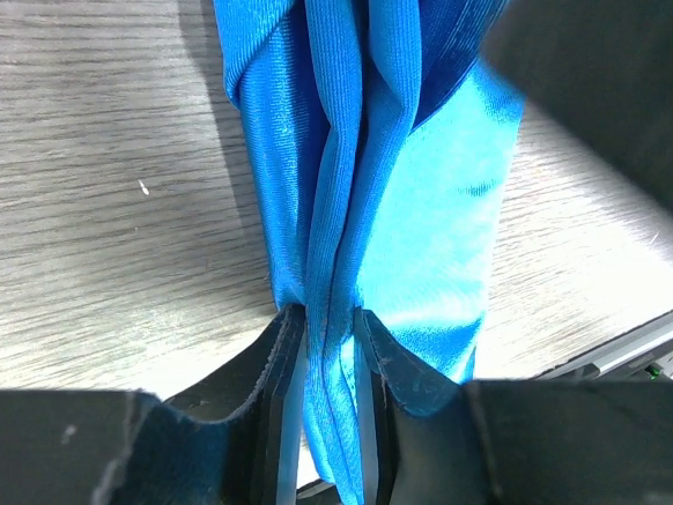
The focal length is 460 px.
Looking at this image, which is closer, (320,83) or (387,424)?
(387,424)

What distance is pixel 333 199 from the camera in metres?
0.108

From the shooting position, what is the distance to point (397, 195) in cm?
13.2

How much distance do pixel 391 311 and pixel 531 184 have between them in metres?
0.079

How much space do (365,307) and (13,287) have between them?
0.310 ft

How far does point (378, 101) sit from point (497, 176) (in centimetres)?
6.9

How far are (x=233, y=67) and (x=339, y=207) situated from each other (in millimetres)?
38

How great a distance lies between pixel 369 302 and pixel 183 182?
68 mm

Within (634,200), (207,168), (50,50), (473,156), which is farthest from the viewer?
(634,200)

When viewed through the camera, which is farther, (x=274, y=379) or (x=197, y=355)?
(x=197, y=355)

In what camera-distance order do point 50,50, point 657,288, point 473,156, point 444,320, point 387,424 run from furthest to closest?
point 657,288 > point 444,320 > point 473,156 > point 50,50 > point 387,424

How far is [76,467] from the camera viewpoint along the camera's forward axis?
1.18 inches

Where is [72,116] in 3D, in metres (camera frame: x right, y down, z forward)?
(-0.053, -0.027, 0.091)

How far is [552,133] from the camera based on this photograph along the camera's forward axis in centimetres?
16.7

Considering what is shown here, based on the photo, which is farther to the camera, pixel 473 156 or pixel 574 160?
pixel 574 160

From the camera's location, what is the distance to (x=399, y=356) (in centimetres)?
9.7

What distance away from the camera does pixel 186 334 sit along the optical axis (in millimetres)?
136

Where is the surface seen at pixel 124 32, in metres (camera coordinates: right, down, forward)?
(-0.041, -0.042, 0.087)

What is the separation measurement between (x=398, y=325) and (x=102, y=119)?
0.358 ft

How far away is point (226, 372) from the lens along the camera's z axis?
0.291 feet

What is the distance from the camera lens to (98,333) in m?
0.121

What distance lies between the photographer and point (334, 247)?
117mm

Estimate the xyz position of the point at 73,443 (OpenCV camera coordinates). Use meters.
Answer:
(-0.018, 0.013, 0.031)
